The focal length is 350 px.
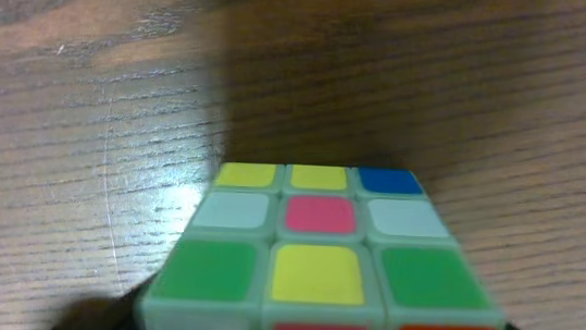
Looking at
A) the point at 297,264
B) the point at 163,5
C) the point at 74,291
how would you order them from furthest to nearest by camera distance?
the point at 74,291 → the point at 163,5 → the point at 297,264

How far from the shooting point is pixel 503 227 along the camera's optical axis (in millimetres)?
108

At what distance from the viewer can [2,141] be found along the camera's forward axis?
0.10 meters

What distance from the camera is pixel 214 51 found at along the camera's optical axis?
0.09 m

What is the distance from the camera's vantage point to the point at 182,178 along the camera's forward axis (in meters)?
0.11

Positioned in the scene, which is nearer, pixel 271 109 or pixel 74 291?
pixel 271 109

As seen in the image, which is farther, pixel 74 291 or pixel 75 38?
pixel 74 291

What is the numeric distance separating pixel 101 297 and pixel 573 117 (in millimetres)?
160

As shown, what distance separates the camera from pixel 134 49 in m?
0.09

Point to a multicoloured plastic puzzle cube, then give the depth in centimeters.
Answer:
(322, 265), 6.6 centimeters

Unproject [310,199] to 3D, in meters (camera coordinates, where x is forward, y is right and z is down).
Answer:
(0.087, 0.004, 0.009)

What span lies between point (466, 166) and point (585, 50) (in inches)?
1.59

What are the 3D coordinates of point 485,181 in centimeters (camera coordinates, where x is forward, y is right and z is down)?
(10.2, 5.7, 0.5)

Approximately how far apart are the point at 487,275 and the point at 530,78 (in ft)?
0.21

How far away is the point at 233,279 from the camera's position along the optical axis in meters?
0.06

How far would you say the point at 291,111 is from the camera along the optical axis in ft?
0.32

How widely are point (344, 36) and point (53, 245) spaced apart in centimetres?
11.4

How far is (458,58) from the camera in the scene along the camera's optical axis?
0.09 metres
